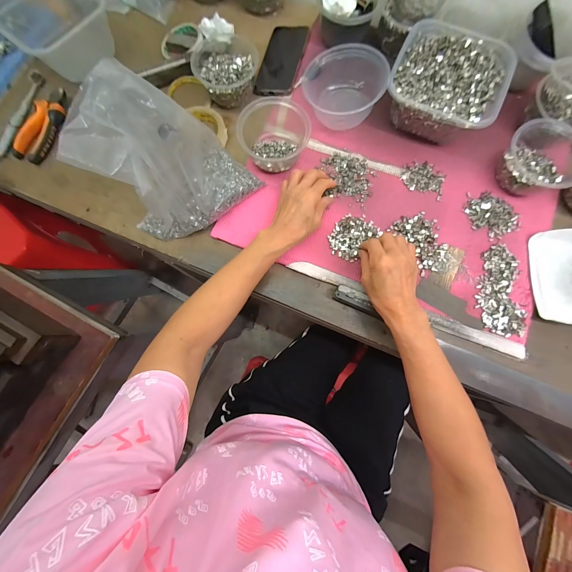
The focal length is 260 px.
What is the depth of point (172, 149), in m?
0.291
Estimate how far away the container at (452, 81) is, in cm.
43.8
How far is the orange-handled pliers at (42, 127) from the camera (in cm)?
46.6
